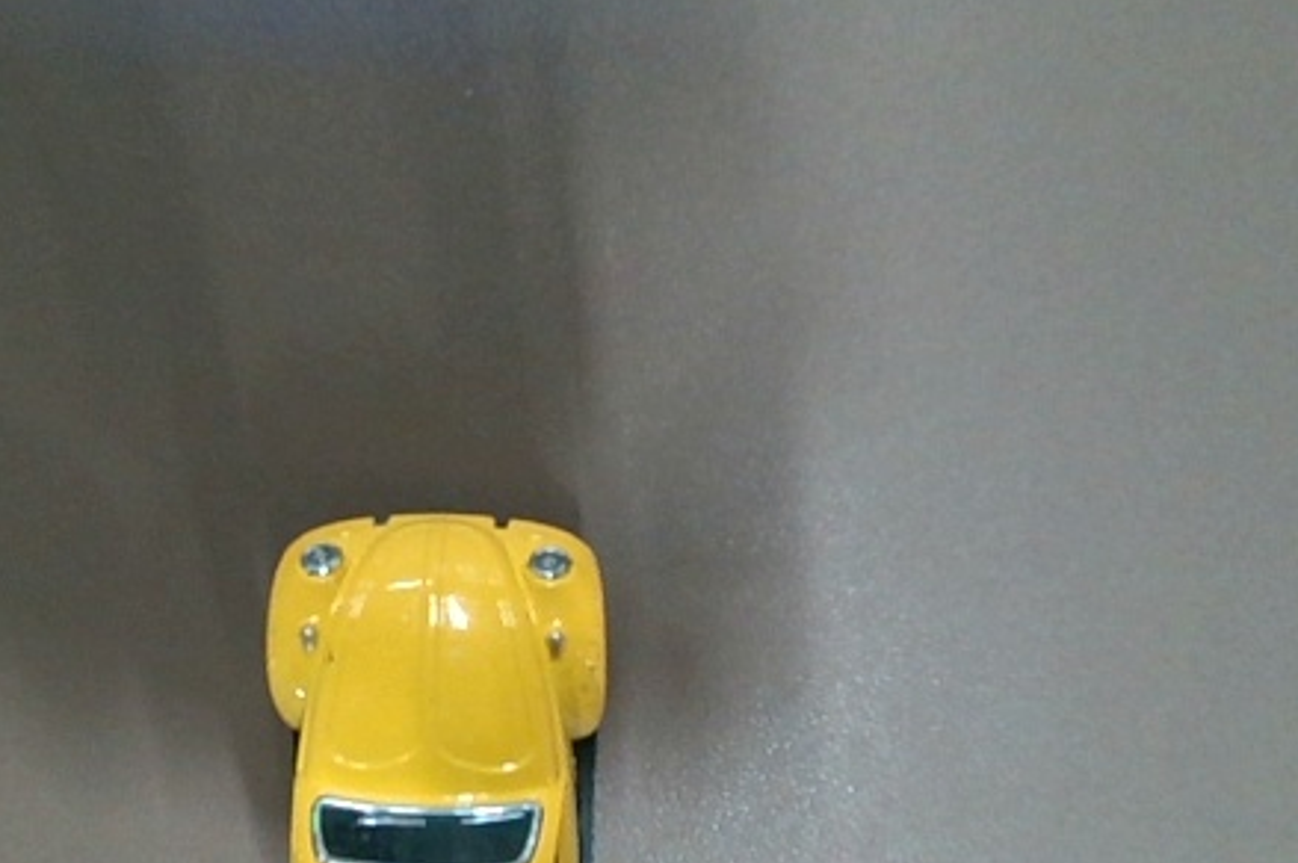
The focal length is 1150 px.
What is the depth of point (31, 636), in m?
0.172
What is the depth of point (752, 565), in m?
0.162
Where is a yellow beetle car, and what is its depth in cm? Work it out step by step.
Pixel: (433, 642)
Edge pixels: (291, 852), (580, 852)
Size in the image = 580 − 291 = 289 px
True size ≈ 3.7 cm
Distance = focal length × true size ÷ size in the image = 1150 × 3.7 ÷ 289 = 14.7 cm
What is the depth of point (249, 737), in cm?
17.5
